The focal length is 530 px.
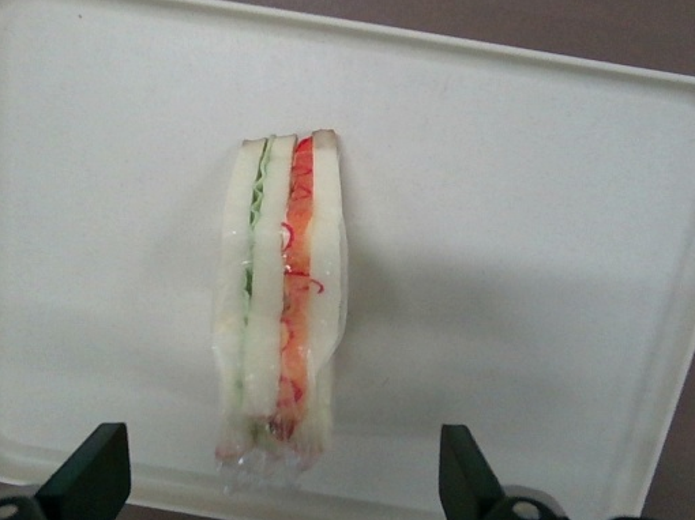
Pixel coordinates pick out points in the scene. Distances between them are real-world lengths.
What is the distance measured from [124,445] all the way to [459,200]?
7.29 inches

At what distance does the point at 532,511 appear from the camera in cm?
10.3

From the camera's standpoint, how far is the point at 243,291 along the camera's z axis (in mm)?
202

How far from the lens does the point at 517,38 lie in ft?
0.810

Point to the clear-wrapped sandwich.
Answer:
(282, 296)

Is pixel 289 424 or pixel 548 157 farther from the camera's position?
pixel 548 157

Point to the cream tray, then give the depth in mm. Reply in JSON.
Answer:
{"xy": [529, 174], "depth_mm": 260}

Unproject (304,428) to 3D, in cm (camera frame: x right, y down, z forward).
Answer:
(-1.6, 6.4, 19.8)

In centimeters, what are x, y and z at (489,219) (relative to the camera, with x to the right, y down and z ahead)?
(7.0, -2.0, 26.4)

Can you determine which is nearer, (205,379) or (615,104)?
(615,104)

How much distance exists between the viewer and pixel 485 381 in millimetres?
282

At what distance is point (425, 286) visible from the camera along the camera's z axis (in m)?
0.272

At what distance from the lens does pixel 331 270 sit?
20.3 cm

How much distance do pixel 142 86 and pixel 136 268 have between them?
9.2 cm

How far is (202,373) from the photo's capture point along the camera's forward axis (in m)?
0.283

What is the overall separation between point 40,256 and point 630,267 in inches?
11.93

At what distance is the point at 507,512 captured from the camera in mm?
104

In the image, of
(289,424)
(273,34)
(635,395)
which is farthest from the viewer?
(635,395)

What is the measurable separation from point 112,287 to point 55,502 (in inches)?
7.06
